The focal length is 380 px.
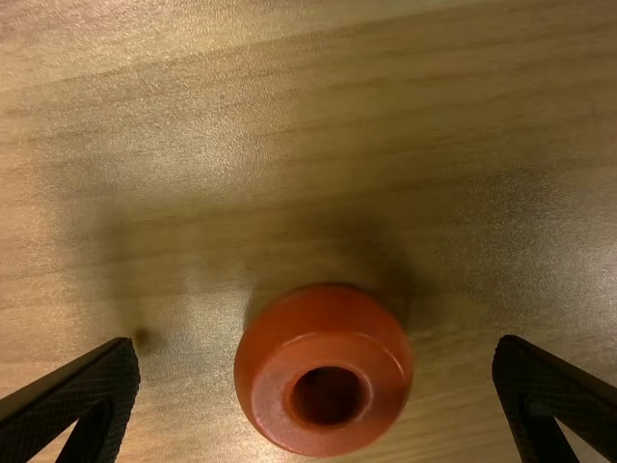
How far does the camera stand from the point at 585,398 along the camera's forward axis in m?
0.061

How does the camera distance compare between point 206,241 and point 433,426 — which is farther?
point 433,426

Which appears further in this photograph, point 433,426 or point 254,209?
point 433,426

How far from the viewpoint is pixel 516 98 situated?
8.4cm

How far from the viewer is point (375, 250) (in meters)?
0.094

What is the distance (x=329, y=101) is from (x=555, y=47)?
0.050 meters

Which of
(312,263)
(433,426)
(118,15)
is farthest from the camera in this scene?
(433,426)

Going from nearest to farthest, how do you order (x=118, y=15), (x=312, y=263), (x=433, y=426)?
(x=118, y=15) → (x=312, y=263) → (x=433, y=426)

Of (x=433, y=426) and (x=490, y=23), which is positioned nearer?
(x=490, y=23)

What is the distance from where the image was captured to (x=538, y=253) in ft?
0.321

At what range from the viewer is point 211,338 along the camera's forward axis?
9.9 centimetres

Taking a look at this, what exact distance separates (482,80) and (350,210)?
0.133 ft

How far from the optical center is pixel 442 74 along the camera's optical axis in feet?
0.265

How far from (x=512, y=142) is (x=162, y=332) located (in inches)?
3.86

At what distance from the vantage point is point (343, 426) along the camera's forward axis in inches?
3.46

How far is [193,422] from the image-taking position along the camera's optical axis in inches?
4.30

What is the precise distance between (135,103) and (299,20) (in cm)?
3.8

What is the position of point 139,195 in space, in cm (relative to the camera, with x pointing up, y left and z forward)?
(0.8, 3.9, 8.5)

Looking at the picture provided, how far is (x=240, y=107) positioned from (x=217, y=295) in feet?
0.151

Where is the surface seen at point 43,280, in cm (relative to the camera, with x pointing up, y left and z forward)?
(-1.2, 6.5, 9.0)

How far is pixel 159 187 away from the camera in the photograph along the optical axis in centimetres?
8.5

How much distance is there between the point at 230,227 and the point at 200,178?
0.043ft

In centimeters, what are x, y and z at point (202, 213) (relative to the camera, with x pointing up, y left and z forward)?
(0.4, 2.5, 8.7)
